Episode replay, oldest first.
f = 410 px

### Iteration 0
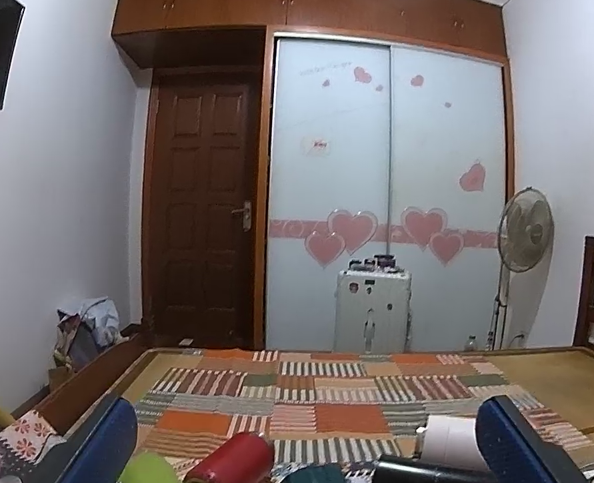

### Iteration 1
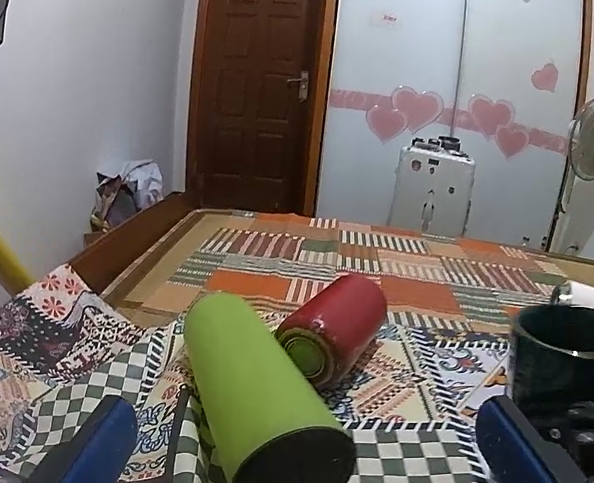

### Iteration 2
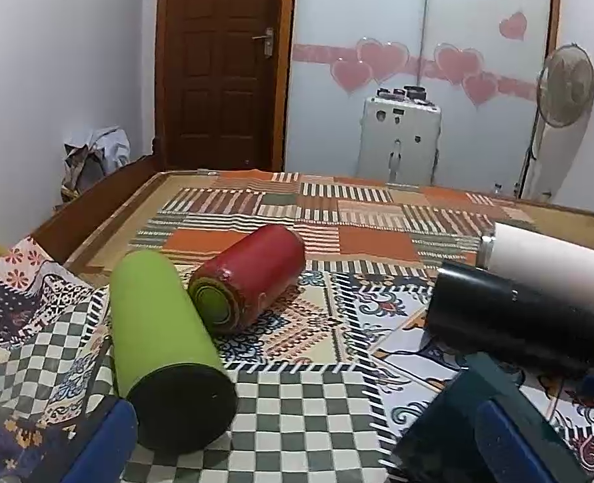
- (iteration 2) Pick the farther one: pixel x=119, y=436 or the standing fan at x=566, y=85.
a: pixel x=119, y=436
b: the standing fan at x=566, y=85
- b

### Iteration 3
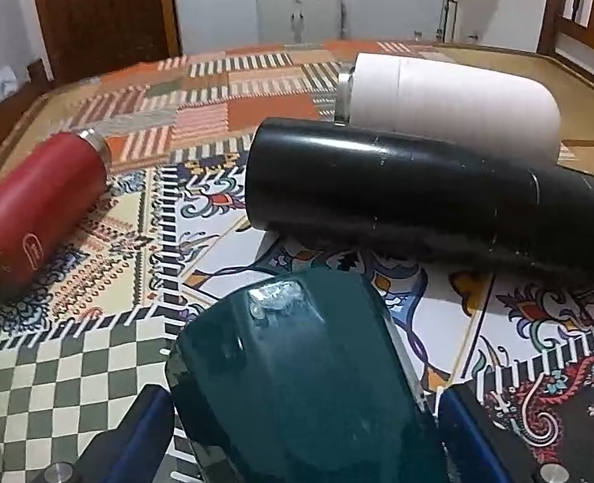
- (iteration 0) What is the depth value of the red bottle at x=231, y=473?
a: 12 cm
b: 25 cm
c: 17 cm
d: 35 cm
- d
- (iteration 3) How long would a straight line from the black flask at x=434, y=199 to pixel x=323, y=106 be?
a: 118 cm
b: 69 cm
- b
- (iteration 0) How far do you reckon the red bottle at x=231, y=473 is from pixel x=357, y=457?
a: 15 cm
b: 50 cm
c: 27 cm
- b
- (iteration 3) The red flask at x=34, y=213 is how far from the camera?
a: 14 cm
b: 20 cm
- b
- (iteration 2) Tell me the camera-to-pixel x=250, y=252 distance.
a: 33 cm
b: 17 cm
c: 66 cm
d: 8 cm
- a
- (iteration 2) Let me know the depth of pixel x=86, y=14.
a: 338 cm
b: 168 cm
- b
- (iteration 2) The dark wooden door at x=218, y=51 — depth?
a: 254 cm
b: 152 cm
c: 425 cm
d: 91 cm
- a
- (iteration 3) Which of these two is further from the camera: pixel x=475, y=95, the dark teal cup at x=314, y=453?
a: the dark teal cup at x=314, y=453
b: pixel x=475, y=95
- b
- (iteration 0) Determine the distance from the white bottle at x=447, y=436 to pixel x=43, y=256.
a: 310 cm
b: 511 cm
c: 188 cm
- c
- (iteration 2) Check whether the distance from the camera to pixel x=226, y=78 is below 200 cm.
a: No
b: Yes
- a
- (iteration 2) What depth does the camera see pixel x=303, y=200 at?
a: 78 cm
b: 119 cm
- b
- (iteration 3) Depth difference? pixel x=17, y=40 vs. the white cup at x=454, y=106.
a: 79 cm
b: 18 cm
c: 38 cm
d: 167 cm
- d
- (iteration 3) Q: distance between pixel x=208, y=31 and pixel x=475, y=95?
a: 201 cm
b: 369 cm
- a
